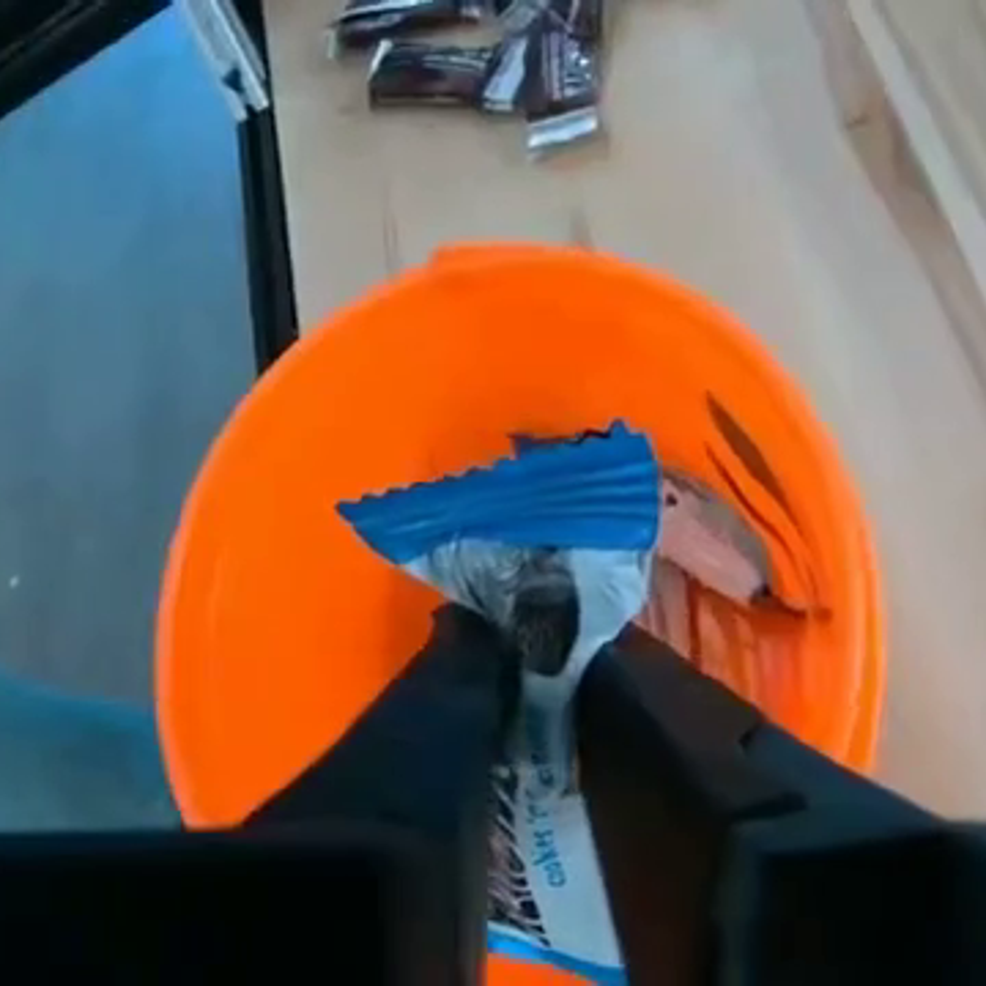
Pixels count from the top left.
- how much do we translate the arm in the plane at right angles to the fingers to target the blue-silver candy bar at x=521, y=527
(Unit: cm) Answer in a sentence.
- To line the gripper up with the blue-silver candy bar at x=521, y=527, it should move 0.3 cm to the left and 1.7 cm up.
